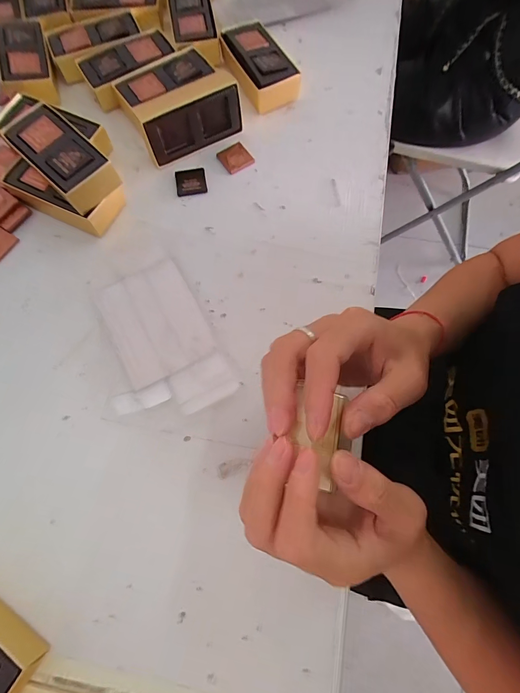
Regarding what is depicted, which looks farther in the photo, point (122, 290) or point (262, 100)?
point (262, 100)

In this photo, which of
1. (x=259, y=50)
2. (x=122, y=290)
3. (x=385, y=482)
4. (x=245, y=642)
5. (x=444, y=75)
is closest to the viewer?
(x=385, y=482)

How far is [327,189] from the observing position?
39.5 cm

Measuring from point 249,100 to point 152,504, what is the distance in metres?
0.46

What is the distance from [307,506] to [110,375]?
236mm

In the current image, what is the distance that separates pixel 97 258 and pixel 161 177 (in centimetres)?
12.5

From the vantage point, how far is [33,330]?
13.41 inches

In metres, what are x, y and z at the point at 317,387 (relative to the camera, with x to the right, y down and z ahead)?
(0.030, 0.021, 0.178)

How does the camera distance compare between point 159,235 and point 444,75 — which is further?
point 444,75

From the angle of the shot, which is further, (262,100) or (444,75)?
(444,75)

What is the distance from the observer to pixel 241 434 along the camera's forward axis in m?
0.31

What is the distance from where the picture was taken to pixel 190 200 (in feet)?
1.27

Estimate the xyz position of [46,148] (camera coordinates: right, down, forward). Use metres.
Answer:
(-0.209, -0.193, 0.337)

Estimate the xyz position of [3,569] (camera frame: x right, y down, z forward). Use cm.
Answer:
(-20.5, 17.8, 27.5)

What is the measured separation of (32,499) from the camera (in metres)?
0.29

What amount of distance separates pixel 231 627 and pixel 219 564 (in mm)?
43

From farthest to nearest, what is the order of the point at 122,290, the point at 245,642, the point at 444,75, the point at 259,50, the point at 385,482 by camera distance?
the point at 444,75
the point at 259,50
the point at 122,290
the point at 245,642
the point at 385,482

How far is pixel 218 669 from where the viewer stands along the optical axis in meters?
0.25

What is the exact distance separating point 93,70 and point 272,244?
31.3 centimetres

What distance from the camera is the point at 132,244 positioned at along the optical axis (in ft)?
1.19

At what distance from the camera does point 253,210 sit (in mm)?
387

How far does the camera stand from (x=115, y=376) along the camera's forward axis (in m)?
0.32

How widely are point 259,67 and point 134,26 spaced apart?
0.18m
